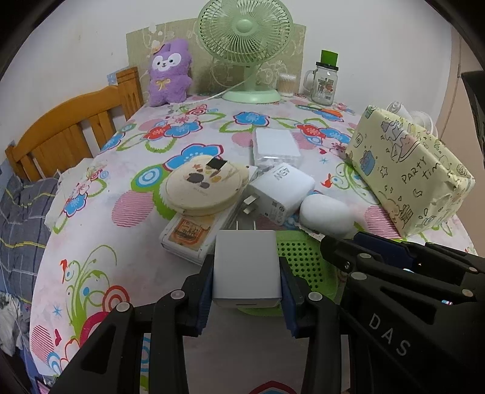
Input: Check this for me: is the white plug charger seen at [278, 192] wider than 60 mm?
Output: Nope.
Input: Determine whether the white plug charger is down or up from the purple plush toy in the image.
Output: Down.
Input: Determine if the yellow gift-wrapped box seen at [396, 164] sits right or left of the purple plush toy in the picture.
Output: Right.
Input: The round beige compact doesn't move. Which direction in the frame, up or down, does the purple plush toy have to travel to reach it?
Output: Down.
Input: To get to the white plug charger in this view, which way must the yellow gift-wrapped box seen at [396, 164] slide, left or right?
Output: Left.
